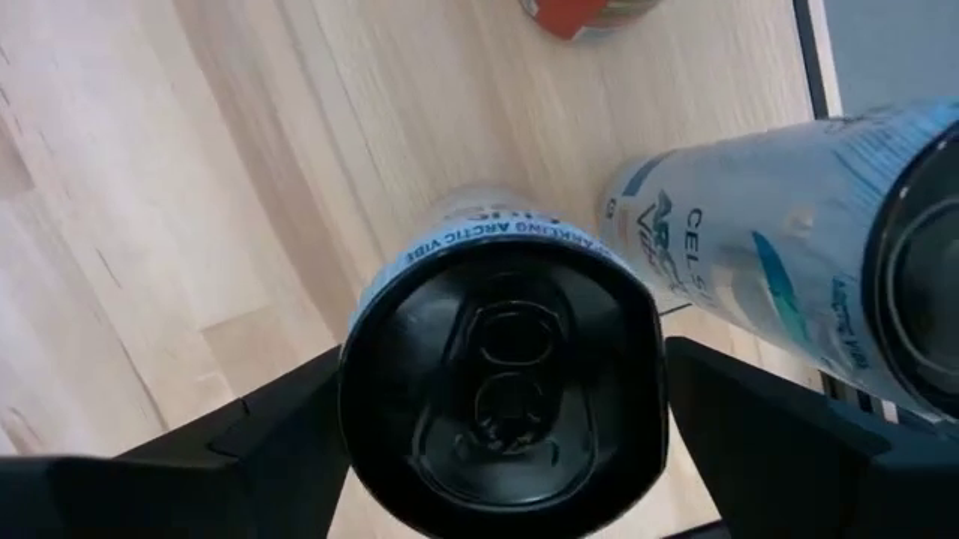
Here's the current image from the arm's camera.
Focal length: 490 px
Horizontally, the red can seen at (574, 27) is offset from the gripper to the right.
Aligning the claw with the white canned beverage seen at (787, 223) in the gripper frame takes 5 cm right and 3 cm up.
In the eye-in-hand camera, the up/down gap between the gripper's aim and the red can seen at (574, 27) is 8 cm up.
